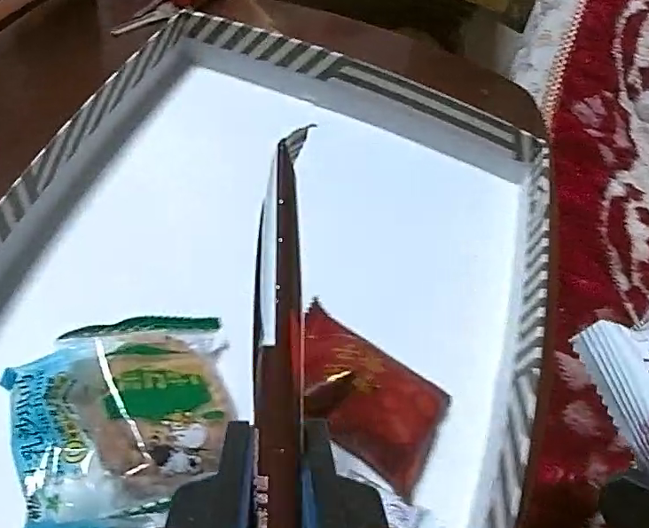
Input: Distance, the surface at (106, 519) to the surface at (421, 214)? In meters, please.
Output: 0.206
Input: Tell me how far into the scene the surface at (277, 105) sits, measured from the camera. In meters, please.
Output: 0.301
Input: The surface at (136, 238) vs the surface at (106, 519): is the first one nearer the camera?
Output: Nope.
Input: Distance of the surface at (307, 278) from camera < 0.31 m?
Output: Yep.
